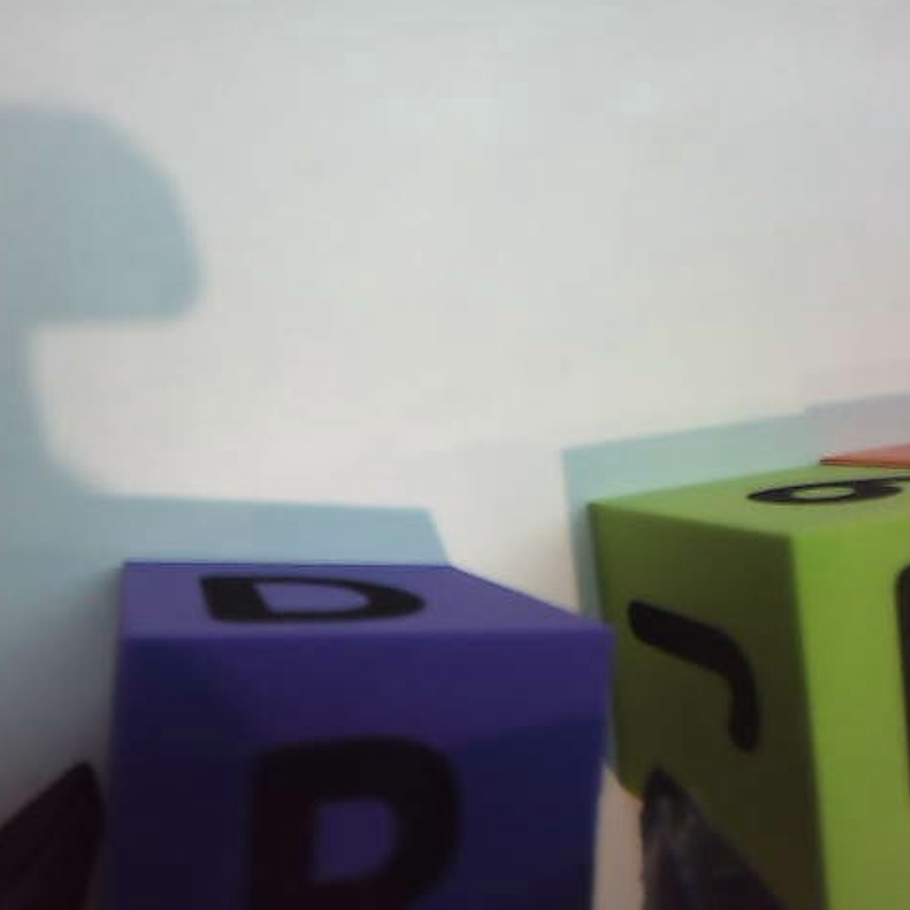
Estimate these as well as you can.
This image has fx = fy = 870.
1. Would 'it's to the left of the green block located at 801,627' be a correct hint for locating the blue block located at 345,736 in this photo?
yes
2. Is the statement 'the green block located at 801,627 is to the left of the gripper, as the camera sees it' true or false?
false
